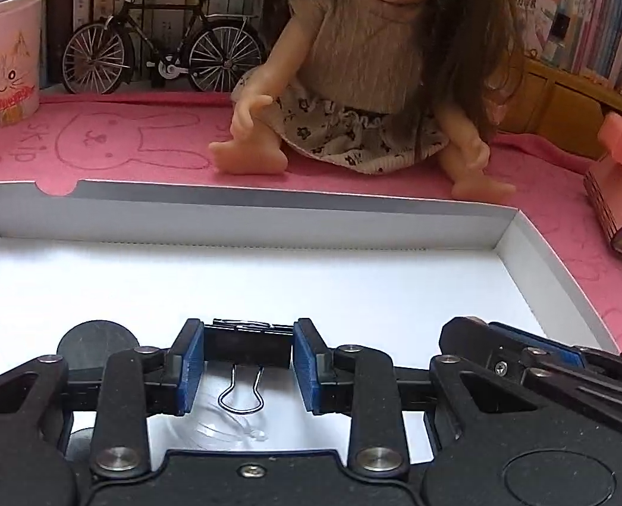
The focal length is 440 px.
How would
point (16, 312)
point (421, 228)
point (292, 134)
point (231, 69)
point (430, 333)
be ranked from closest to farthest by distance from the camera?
point (16, 312) < point (430, 333) < point (421, 228) < point (292, 134) < point (231, 69)

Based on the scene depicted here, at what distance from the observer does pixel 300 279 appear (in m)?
0.215

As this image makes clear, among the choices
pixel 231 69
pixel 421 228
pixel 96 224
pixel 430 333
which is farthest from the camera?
pixel 231 69

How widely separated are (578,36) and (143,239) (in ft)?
1.592

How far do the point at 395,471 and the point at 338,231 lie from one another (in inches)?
6.85

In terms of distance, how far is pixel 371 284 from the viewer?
22.4 cm

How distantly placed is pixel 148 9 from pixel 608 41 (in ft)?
1.754

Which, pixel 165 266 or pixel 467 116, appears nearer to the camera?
pixel 165 266

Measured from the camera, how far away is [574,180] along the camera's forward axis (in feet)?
1.332

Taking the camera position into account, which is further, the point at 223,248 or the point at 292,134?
the point at 292,134

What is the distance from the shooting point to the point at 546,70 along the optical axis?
38.9cm

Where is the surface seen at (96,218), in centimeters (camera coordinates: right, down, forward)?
(-9.9, -1.5, 18.9)

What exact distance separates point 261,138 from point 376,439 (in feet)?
0.734

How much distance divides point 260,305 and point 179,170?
115 millimetres

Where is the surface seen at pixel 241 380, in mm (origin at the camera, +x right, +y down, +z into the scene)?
(-26, 50, 167)

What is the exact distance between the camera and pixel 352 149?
30.8 cm

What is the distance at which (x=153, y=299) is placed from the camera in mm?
184

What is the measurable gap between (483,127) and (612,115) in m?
0.136

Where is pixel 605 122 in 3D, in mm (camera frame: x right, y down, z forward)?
(269, -108, 323)

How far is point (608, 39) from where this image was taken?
0.421m

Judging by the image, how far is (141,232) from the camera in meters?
0.200

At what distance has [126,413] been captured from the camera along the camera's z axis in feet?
0.235

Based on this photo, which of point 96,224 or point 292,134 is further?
point 292,134
